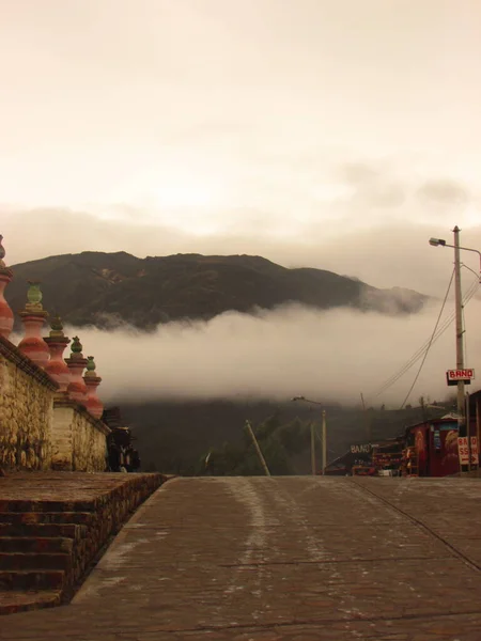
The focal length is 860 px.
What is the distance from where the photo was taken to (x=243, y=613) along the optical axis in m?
7.31

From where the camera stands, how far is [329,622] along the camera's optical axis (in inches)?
275

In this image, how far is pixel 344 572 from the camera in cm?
893

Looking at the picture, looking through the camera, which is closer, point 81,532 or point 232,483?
point 81,532

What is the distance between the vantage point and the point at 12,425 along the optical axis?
1426 centimetres

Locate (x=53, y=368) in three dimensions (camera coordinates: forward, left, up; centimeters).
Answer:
(1988, 433, -110)

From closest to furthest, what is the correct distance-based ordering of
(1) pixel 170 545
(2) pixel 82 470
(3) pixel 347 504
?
(1) pixel 170 545
(3) pixel 347 504
(2) pixel 82 470

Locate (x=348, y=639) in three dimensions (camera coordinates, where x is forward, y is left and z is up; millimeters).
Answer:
(6453, -817, -2403)

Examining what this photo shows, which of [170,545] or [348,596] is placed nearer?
[348,596]

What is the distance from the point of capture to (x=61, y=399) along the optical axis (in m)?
19.1

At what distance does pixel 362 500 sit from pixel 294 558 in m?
5.53

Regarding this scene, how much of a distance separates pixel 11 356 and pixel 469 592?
28.0 ft

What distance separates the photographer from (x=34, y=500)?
930cm

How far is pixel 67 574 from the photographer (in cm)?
825

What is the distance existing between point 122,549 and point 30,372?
5975mm

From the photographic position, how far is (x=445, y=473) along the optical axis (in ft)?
144

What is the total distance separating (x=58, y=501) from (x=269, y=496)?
23.4 feet

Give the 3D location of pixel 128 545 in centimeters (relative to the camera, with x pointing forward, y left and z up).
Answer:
(1056, 138, -277)

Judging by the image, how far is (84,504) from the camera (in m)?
9.48

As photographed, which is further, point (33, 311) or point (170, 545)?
point (33, 311)

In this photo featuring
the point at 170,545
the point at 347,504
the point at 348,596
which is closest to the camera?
the point at 348,596

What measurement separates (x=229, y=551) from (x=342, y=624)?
10.8 feet

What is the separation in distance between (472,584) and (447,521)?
4.15 metres
